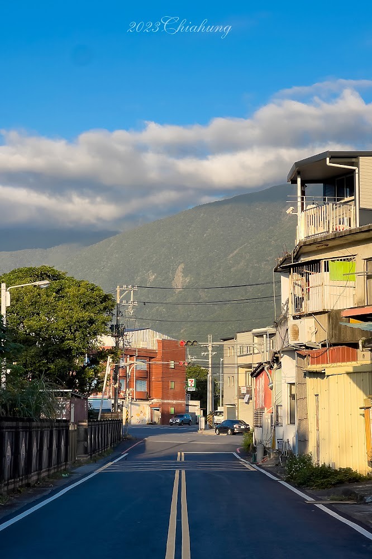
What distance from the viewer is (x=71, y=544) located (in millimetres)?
10711

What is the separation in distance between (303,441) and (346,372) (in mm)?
6740

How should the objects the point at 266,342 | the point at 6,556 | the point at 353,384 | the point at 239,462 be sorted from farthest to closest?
the point at 266,342 → the point at 239,462 → the point at 353,384 → the point at 6,556

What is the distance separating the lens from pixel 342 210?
30.8m

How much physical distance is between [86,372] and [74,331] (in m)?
3.04

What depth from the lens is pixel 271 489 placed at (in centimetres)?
2062

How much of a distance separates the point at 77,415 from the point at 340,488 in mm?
23248

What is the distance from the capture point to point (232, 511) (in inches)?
593

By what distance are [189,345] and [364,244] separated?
47.2m

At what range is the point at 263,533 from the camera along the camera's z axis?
11773 mm

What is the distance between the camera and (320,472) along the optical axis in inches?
843

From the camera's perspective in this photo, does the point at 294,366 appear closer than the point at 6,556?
No

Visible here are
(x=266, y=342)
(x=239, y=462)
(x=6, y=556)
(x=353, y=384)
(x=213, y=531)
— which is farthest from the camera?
(x=266, y=342)

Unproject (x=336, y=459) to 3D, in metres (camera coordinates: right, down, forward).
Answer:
(4.74, 5.66, 23.38)

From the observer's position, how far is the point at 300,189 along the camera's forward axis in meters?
33.1

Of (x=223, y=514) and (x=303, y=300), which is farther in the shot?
(x=303, y=300)

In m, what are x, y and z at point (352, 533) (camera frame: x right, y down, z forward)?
(2.66, 4.05, 11.83)

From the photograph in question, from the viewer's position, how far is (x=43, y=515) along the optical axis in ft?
47.0

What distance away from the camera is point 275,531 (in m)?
12.0

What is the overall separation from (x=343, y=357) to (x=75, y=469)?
37.9 feet

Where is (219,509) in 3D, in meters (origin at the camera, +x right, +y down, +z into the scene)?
(0.70, 4.76, 15.36)

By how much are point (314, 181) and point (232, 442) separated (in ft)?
99.6

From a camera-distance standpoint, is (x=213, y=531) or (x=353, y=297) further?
(x=353, y=297)
